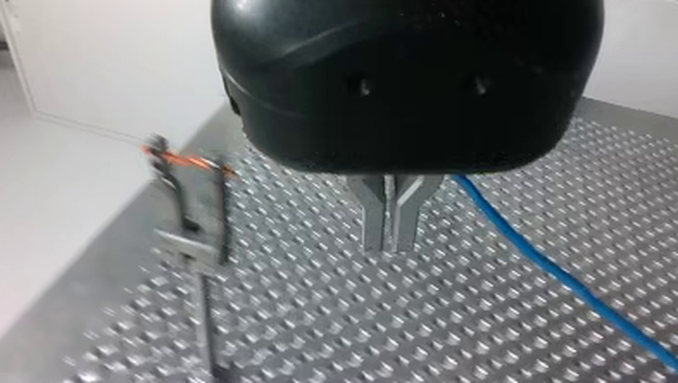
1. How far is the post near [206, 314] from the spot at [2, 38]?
191.8 cm
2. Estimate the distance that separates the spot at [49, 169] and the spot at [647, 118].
144.9 cm
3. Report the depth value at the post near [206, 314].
28.3 cm
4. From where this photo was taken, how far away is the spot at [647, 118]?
66.2 cm
